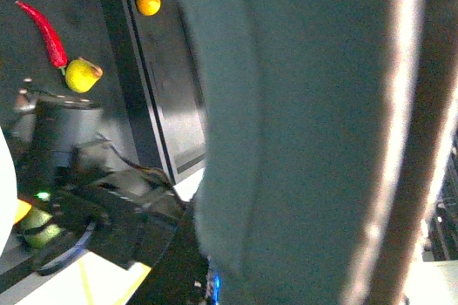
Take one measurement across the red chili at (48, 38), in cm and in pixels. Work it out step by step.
Physical size ≈ 14.0 cm
Endpoints: (27, 3), (64, 65)
Size in the image = sqrt((64 - 27)^2 + (65 - 3)^2) = 72 px
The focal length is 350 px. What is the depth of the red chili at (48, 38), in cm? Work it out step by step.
Depth = focal length * physical size / size in the image = 350 * 14.0 / 72 = 68.1 cm
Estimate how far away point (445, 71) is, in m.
0.063
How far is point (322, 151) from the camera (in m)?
0.061
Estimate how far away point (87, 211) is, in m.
0.274
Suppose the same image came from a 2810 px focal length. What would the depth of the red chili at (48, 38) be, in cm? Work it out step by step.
Depth = focal length * physical size / size in the image = 2810 * 14.0 / 72 = 546.4 cm
